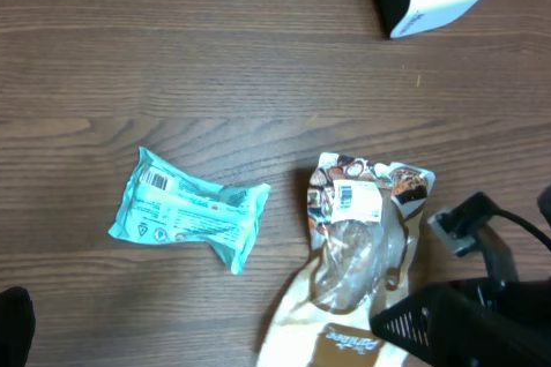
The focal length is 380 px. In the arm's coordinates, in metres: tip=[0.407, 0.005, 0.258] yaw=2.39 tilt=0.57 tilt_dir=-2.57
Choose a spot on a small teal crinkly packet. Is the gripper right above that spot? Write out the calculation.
Small teal crinkly packet: at (179, 209)
Going straight down, the gripper lands at: (181, 240)
Error right in the picture ~ -0.001 m
Error up in the picture ~ 0.028 m
Picture right, in the arm's axes = (cos(yaw), sin(yaw)) = (cos(2.39), sin(2.39)) = (-0.731, 0.683)
Picture up, in the arm's axes = (-sin(yaw), cos(yaw)) = (-0.683, -0.731)
Move = error right * picture right + error up * picture up = -0.001 * (-0.731, 0.683) + 0.028 * (-0.683, -0.731) = (-0.018, -0.021) m
Goal = tip + move = (0.407, 0.005) + (-0.018, -0.021) = (0.389, -0.016) m
Length of the move = sqrt((-0.018)**2 + (-0.021)**2) = 0.028 m
Lined up (within 0.02 m)? 0.028 >= 0.02, so no
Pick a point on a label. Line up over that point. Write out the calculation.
Label: at (358, 200)
Going straight down, the gripper lands at: (181, 240)
Error right in the picture ~ 0.167 m
Error up in the picture ~ 0.038 m
Picture right, in the arm's axes = (cos(yaw), sin(yaw)) = (cos(2.39), sin(2.39)) = (-0.731, 0.683)
Picture up, in the arm's axes = (-sin(yaw), cos(yaw)) = (-0.683, -0.731)
Move = error right * picture right + error up * picture up = 0.167 * (-0.731, 0.683) + 0.038 * (-0.683, -0.731) = (-0.148, 0.086) m
Goal = tip + move = (0.407, 0.005) + (-0.148, 0.086) = (0.259, 0.091) m
Length of the move = sqrt((-0.148)**2 + 0.086**2) = 0.171 m
Lined up to begin with (within 0.02 m)? 0.171 >= 0.02, so no
